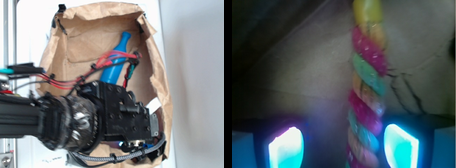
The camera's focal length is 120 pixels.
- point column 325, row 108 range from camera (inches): 3
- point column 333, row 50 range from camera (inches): 3
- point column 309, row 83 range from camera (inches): 3
